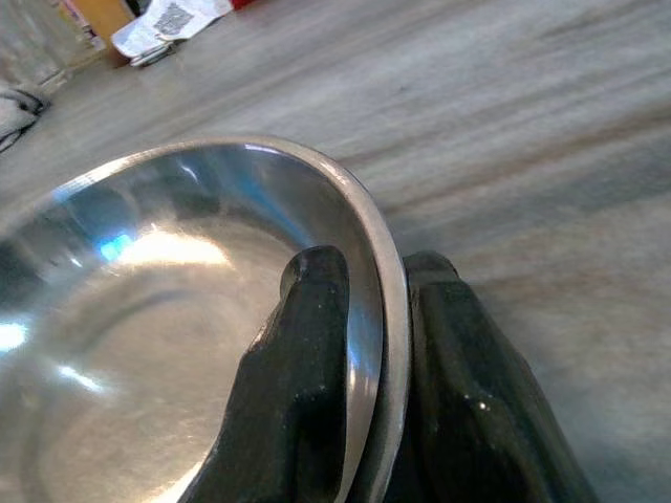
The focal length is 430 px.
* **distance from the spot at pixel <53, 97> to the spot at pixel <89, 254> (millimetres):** 390
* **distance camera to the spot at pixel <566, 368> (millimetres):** 89
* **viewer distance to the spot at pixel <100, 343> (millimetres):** 155
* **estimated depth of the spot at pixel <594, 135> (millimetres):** 129
